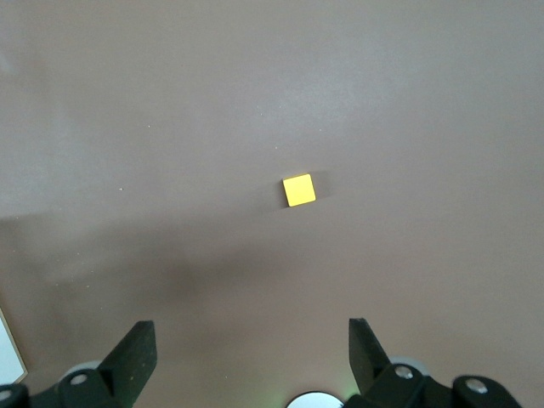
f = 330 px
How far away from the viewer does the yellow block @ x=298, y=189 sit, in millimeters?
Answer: approximately 608 mm
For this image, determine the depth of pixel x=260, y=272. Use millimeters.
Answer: approximately 676 mm
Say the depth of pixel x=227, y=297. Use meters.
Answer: approximately 0.685 m
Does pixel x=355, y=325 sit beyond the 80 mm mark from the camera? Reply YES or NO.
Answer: YES
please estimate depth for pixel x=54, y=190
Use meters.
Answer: approximately 0.649 m
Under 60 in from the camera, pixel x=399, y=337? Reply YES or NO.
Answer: YES
